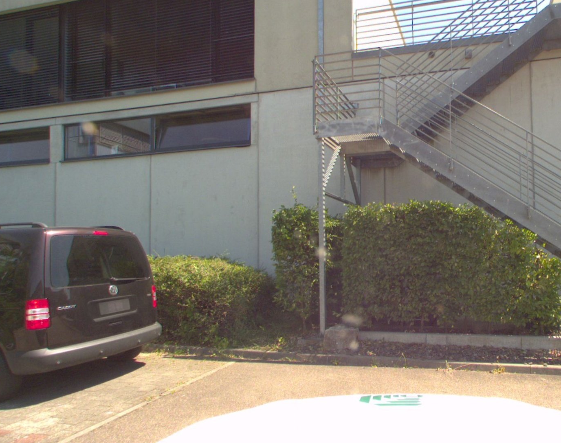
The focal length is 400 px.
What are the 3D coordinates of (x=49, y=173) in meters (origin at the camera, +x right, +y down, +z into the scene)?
(-5.57, -1.16, 12.10)

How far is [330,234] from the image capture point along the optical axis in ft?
22.6

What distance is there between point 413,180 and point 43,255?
19.1 feet

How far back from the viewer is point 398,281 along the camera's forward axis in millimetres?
5700

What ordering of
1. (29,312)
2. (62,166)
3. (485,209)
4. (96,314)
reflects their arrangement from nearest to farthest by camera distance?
(29,312) → (96,314) → (485,209) → (62,166)

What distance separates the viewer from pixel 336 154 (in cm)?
689

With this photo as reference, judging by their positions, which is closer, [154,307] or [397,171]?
[154,307]

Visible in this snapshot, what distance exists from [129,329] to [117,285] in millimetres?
538

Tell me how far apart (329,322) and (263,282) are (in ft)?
4.76

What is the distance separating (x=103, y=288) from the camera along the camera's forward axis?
5.40m

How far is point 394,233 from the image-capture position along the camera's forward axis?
17.8 ft

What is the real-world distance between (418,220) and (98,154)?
31.9ft

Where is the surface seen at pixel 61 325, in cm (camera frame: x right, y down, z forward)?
(-219, 110, 487)

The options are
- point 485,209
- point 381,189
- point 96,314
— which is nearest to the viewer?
point 96,314

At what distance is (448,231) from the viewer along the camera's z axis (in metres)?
5.21

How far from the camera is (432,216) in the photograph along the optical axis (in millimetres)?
5195

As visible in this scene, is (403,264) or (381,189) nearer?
(403,264)

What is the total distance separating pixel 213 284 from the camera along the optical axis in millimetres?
6634

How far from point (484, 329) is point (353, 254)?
89.7 inches

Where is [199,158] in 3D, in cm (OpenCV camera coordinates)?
(-170, -143, 1011)

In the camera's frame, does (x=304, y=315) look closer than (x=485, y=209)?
No

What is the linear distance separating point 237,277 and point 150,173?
188 inches

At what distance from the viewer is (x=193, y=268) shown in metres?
6.96
